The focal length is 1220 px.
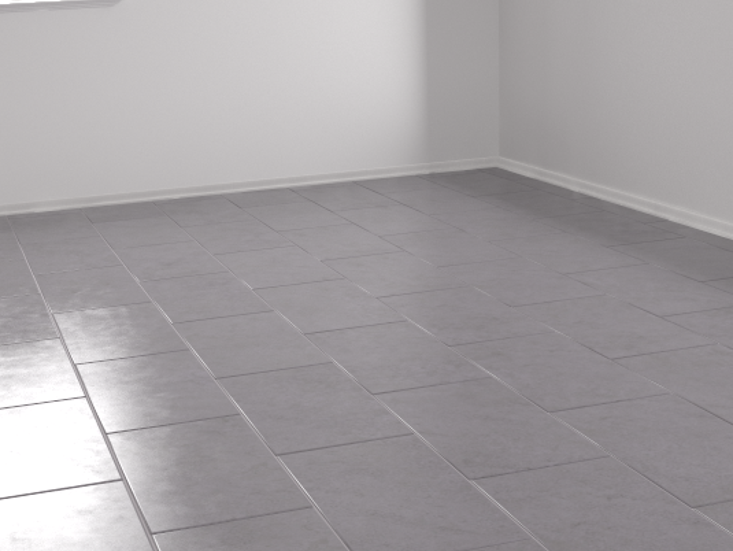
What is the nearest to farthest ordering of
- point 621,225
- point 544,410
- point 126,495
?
point 126,495 → point 544,410 → point 621,225

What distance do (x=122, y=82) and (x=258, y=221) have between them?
907mm

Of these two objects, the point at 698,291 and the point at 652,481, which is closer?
the point at 652,481

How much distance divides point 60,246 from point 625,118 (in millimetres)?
2162

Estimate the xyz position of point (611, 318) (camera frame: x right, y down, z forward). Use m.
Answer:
(0.65, 0.11, 3.29)

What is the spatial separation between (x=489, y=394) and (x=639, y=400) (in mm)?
319

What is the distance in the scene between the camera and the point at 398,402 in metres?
2.71

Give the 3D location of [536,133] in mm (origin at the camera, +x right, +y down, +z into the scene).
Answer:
(730, -615, 5333)

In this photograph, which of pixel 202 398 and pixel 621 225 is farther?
pixel 621 225

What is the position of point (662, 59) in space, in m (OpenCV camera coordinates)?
(1.05, -0.77, 4.41)

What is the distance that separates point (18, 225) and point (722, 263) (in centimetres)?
262

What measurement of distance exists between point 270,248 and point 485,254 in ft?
2.43

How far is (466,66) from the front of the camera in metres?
5.53

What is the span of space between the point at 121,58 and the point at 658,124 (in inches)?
84.5

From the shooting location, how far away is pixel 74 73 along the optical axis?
4.91 meters

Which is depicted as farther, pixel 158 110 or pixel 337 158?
pixel 337 158

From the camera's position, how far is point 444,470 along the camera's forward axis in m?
2.35

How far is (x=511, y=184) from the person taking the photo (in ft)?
17.2

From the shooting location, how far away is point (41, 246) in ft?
14.3

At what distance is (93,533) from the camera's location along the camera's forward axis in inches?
82.7

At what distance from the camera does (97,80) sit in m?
4.95

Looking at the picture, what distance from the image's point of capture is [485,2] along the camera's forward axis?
216 inches

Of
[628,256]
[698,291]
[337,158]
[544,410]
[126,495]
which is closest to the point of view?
[126,495]
